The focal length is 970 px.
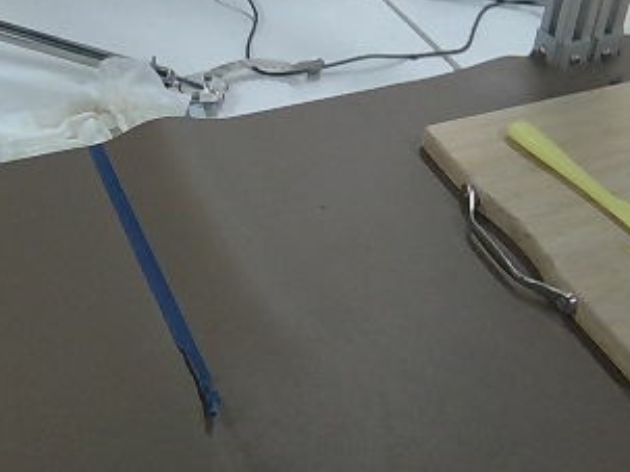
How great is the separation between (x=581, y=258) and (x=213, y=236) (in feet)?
0.720

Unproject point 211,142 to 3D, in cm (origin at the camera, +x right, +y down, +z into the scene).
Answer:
(-7.2, -6.5, 66.5)

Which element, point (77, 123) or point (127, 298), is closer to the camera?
point (127, 298)

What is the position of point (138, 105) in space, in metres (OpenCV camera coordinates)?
(-0.155, -0.114, 0.835)

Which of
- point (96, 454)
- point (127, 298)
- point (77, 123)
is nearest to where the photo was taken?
point (96, 454)

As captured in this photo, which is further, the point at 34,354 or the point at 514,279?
the point at 514,279

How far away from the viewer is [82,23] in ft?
3.216

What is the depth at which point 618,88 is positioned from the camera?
72.3cm

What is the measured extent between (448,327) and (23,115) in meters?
0.458

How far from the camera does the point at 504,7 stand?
107.3 cm

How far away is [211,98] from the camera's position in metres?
0.874

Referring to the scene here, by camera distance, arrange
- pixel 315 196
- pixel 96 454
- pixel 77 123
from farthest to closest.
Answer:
1. pixel 77 123
2. pixel 315 196
3. pixel 96 454

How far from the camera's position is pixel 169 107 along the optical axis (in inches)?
32.96

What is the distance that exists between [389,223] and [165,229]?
14.1cm

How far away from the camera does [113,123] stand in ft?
2.714

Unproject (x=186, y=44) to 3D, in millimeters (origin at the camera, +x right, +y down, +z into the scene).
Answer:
(-131, -194, 965)

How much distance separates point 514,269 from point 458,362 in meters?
0.079

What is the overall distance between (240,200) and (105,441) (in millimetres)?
195

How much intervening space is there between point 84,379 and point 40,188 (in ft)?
0.533

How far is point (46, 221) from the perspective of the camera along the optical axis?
0.592 m

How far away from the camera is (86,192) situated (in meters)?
0.617

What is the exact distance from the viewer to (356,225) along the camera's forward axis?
0.611m

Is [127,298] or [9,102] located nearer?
[127,298]
